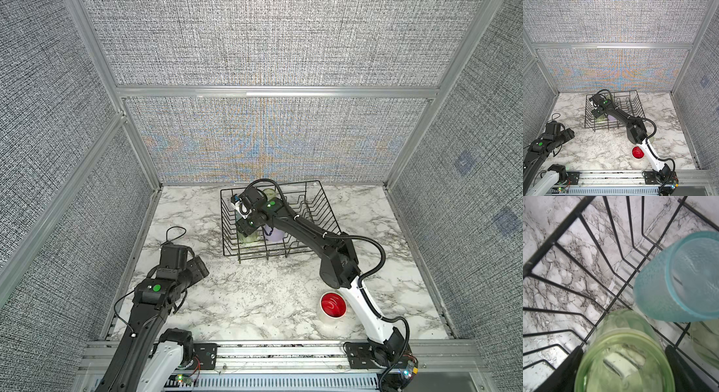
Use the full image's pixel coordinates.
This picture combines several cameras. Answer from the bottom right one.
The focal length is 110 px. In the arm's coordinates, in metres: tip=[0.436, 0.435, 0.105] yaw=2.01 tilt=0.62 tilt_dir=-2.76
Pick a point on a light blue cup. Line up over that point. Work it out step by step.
Light blue cup: at (654, 290)
Going straight down, the gripper lands at: (619, 331)
Error right in the image ~ 0.027 m
Error up in the image ~ 0.049 m
Image right, in the arm's axes = (cos(yaw), sin(yaw)) = (cos(2.01), sin(2.01)) = (-0.425, 0.905)
Image up, in the arm's axes = (-sin(yaw), cos(yaw)) = (-0.905, -0.425)
Move = error right * image right + error up * image up = 0.027 * (-0.425, 0.905) + 0.049 * (-0.905, -0.425) = (-0.056, 0.004) m
Target = tip + move = (0.436, 0.435) + (-0.056, 0.004) = (0.380, 0.439) m
Distance to move = sqrt((-0.056)**2 + 0.004**2) = 0.056 m
Lined up before the move (within 0.02 m)? 0.056 >= 0.02, so no
